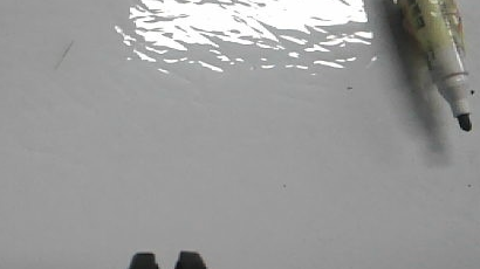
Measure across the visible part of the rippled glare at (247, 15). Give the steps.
Actual size ≈ 12.6 cm
Opposite edges: (129, 15), (365, 15)
Apparent size = 365 - 129 = 236 px
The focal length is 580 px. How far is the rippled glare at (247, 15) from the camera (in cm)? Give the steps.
Depth = focal length * actual size / apparent size = 580 * 12.6 / 236 = 31.0 cm
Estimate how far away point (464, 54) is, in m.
0.30
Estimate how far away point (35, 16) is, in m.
0.29
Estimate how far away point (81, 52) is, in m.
0.29
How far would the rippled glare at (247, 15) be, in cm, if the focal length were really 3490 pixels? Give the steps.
Depth = focal length * actual size / apparent size = 3490 * 12.6 / 236 = 186.3 cm
